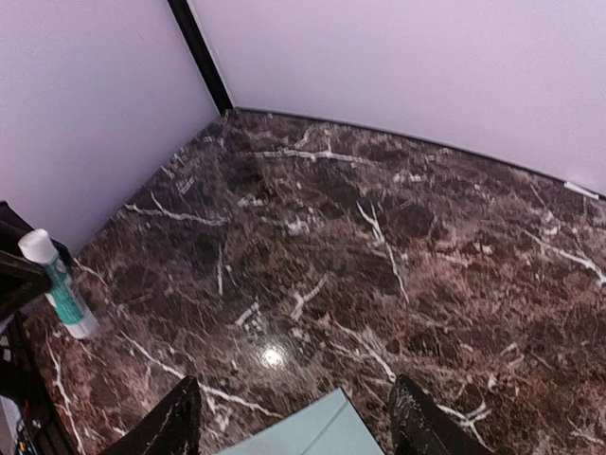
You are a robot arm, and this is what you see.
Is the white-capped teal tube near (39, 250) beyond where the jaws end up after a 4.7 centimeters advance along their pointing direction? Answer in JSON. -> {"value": true}
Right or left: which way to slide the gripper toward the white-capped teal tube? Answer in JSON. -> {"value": "left"}
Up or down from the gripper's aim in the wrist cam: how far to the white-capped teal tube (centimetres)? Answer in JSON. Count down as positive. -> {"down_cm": -0.6}
